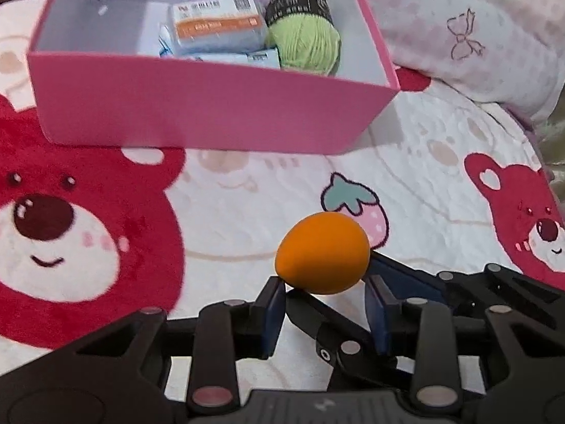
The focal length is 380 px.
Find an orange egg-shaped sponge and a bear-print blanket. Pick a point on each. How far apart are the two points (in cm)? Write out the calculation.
Orange egg-shaped sponge: pixel (322, 255), depth ≈ 16.1 cm
Bear-print blanket: pixel (34, 242), depth ≈ 22.5 cm
Gap in the image plane ≈ 21.4 cm
Depth gap = 22.5 - 16.1 = 6.4 cm
Distance = sqrt(gap in the image plane^2 + depth gap^2) = sqrt(21.4^2 + 6.4^2) = 22.3 cm
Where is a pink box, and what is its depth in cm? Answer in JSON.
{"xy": [102, 84], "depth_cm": 22.0}
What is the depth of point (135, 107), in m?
0.252
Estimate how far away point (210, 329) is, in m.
0.086
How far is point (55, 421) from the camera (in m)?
0.045
